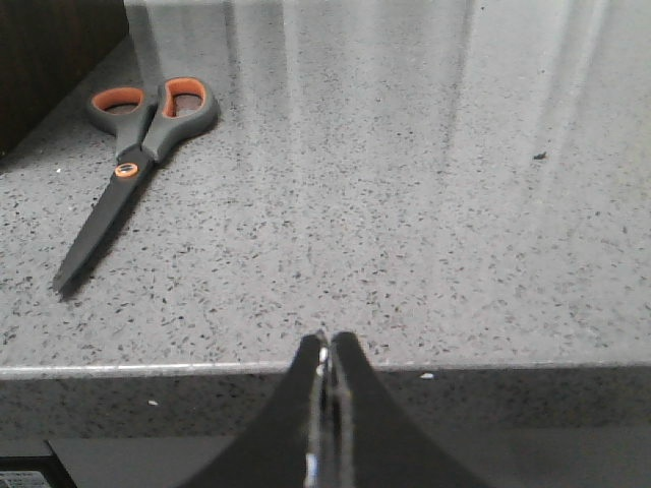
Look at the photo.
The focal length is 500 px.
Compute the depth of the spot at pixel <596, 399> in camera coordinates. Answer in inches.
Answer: 7 in.
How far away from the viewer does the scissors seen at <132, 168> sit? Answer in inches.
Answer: 10 in.
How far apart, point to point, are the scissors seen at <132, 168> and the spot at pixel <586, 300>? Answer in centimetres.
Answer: 21 cm.
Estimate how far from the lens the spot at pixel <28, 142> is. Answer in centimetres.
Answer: 29 cm.
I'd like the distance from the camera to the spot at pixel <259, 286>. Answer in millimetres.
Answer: 193 mm.
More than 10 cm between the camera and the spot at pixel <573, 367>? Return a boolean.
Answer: True
